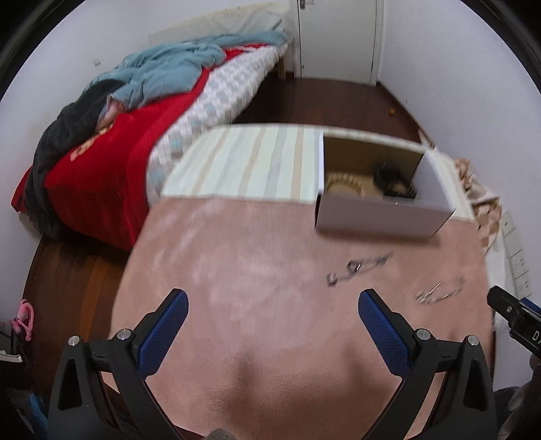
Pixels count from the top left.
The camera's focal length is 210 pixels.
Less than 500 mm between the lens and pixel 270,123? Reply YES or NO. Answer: NO
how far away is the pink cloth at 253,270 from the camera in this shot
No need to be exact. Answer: Along the camera's viewing axis, the pink cloth at 253,270 is 243 mm out.
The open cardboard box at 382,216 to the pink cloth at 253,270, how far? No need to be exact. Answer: From the open cardboard box at 382,216 to the pink cloth at 253,270 it is 167 mm.
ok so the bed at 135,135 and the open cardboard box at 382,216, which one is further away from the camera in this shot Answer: Looking at the bed at 135,135 and the open cardboard box at 382,216, the one further back is the bed.
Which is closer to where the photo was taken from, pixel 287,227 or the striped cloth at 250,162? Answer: Comparing how far pixel 287,227 and the striped cloth at 250,162 are from the camera, the nearer is pixel 287,227.
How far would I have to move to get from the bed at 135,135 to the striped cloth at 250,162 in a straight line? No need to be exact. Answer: The estimated distance from the striped cloth at 250,162 to the bed at 135,135 is 289 mm.
